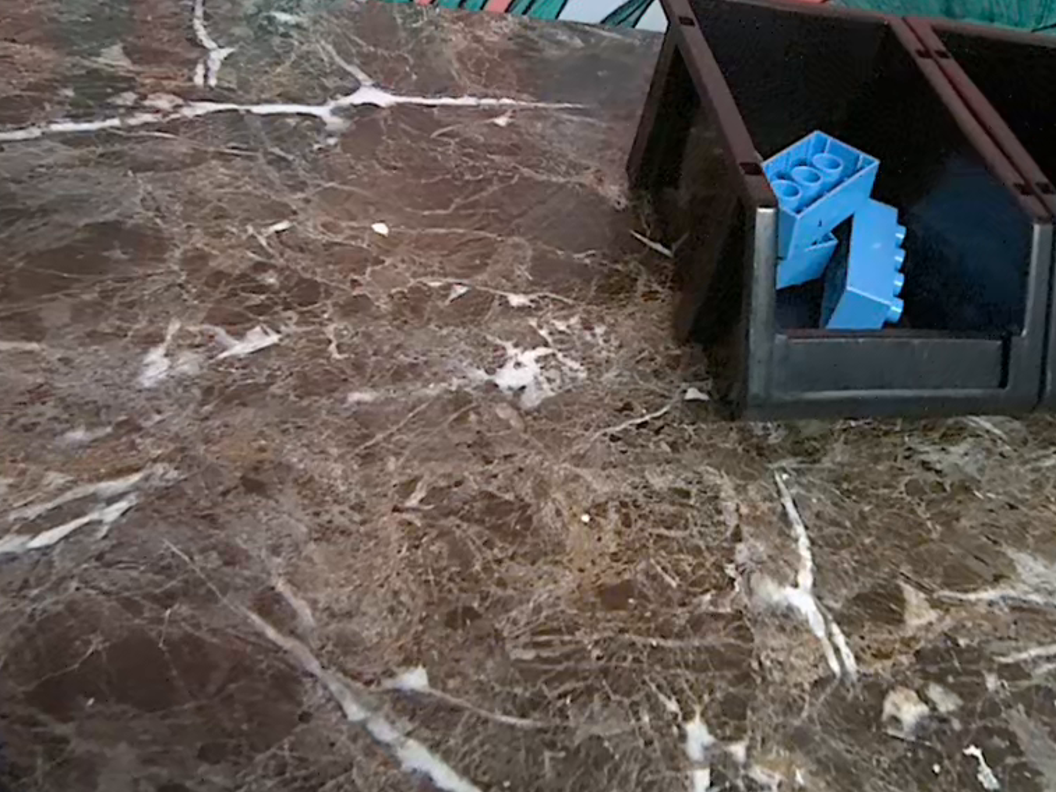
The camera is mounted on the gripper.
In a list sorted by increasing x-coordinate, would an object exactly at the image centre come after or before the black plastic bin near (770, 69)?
before

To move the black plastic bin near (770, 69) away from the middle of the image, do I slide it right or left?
right

